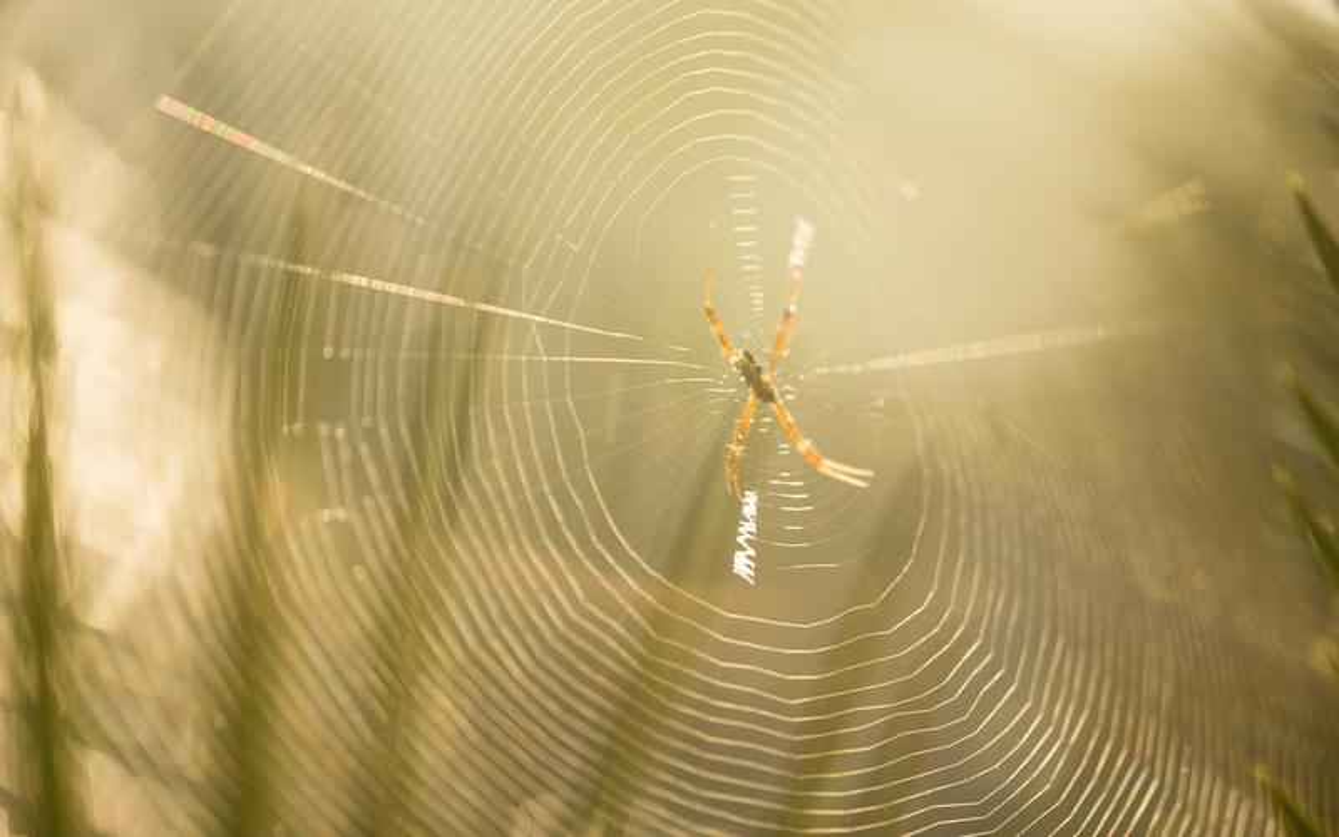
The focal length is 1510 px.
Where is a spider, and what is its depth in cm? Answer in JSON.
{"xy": [769, 382], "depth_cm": 19.8}
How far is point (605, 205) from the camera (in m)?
0.168
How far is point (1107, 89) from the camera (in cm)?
15.8
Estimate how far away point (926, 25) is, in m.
0.163
